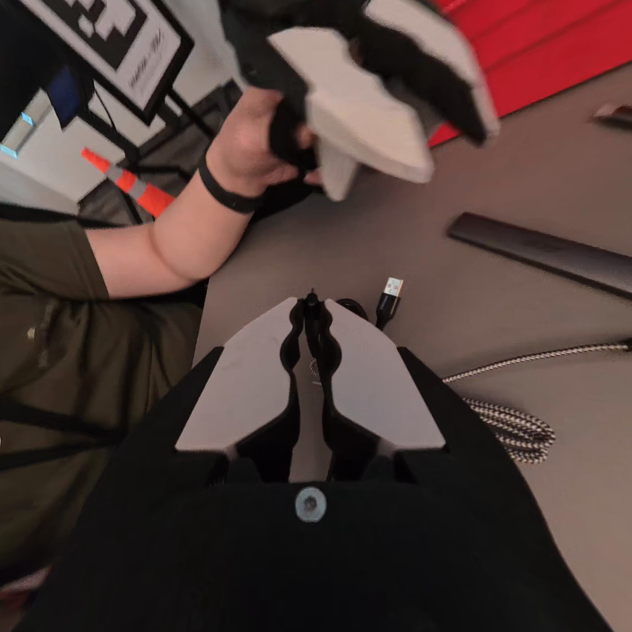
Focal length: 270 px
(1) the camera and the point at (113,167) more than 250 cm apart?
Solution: No
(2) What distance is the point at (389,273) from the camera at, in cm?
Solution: 24.2 cm
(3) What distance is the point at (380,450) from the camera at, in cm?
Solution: 6.4 cm
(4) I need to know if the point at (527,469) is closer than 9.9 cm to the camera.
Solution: No
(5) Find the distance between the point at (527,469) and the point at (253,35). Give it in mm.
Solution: 262 mm
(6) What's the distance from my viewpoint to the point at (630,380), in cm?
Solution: 14.7 cm
